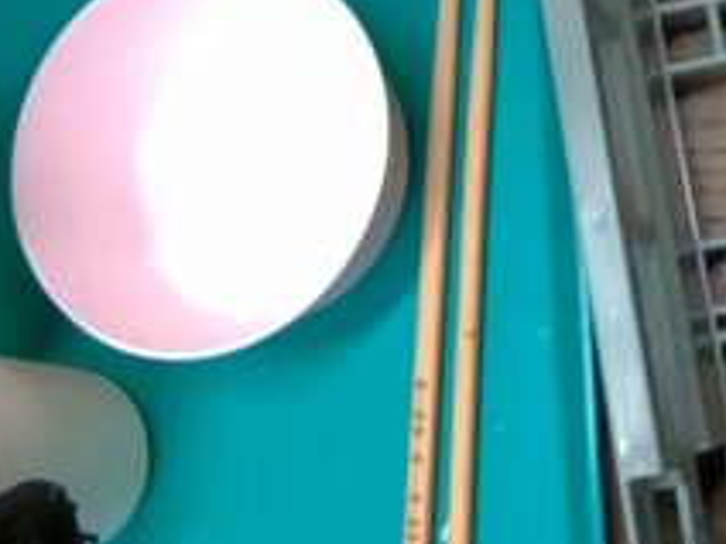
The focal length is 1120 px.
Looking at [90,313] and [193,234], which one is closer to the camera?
[90,313]

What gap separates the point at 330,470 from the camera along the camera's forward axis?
36.2 centimetres

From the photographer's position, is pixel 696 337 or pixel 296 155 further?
pixel 296 155

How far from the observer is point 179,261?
0.372m

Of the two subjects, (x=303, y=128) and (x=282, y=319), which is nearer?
(x=282, y=319)

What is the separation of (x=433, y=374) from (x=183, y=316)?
2.99 inches

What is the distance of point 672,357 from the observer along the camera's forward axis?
0.248 m

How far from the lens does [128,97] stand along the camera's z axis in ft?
1.213

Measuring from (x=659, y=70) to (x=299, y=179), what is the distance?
0.393ft

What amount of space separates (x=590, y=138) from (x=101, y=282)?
0.571 feet

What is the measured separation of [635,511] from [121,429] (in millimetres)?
198

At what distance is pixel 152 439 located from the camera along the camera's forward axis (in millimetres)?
389

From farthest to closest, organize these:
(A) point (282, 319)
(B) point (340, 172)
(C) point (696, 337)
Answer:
(B) point (340, 172), (A) point (282, 319), (C) point (696, 337)

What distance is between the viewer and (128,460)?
1.240 ft

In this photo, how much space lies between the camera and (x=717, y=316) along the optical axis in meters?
0.306

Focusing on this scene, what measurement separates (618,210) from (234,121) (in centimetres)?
17.3

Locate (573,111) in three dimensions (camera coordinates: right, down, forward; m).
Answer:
(0.045, -0.035, 0.236)

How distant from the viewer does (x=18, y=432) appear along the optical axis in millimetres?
331

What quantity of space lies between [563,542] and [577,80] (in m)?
0.152

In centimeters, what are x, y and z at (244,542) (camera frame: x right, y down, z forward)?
(-3.4, 8.3, 37.2)

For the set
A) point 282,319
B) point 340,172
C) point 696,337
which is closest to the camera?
point 696,337

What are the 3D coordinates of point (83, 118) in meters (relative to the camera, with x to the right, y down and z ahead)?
(-0.083, -0.048, 0.365)

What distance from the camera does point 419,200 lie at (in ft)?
1.166
